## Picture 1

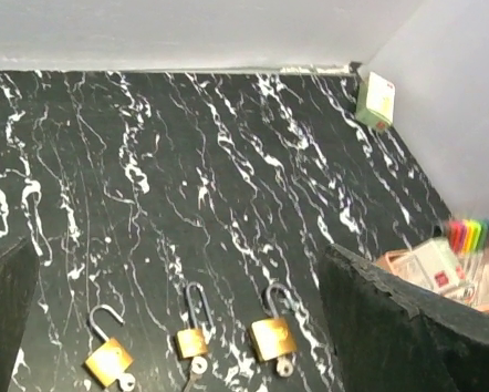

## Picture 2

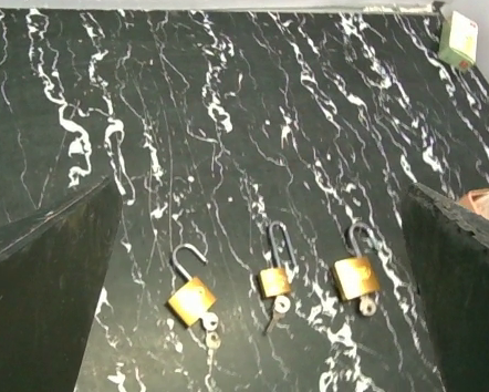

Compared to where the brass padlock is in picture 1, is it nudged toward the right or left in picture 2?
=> Right.
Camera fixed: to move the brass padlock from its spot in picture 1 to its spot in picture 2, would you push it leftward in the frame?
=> No.
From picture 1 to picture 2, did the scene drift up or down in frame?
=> Up.
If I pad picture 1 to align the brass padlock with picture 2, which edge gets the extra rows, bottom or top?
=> Bottom.
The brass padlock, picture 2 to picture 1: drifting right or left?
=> Left.
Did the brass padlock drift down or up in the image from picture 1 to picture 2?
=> Up.
